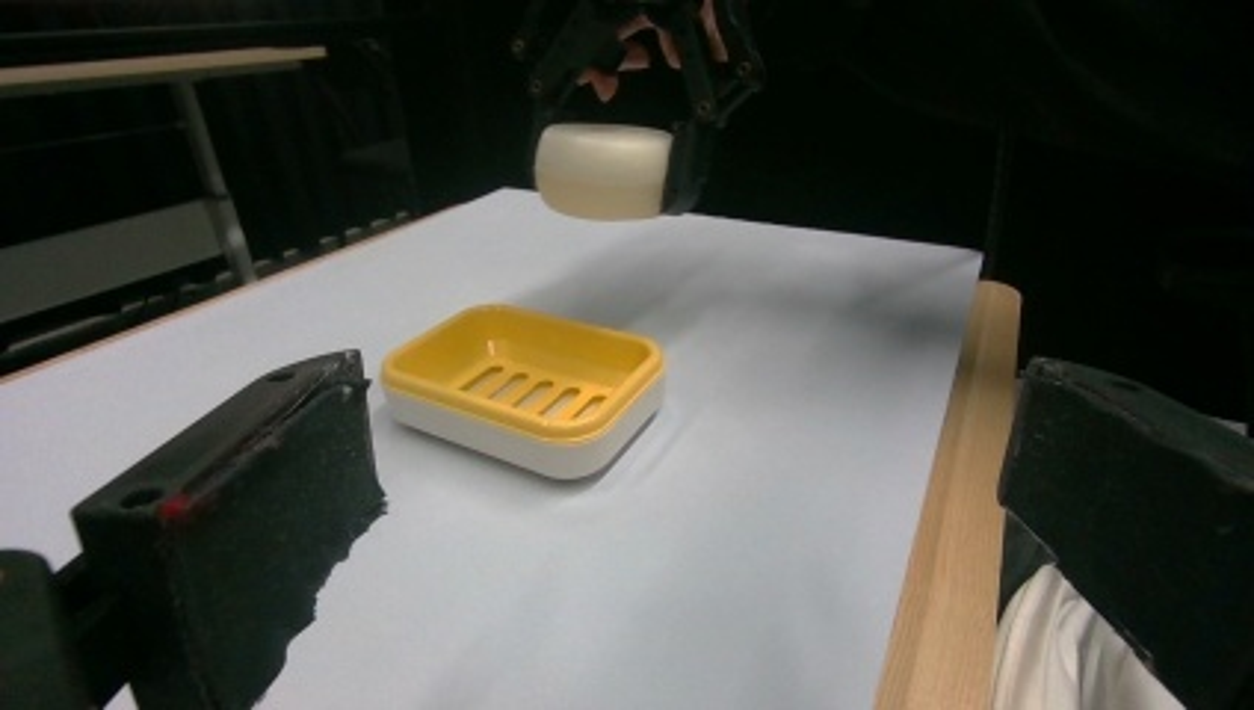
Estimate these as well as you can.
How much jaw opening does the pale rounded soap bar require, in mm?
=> 40 mm
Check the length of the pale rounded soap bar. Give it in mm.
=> 58 mm
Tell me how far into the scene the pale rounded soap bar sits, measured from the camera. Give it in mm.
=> 278 mm
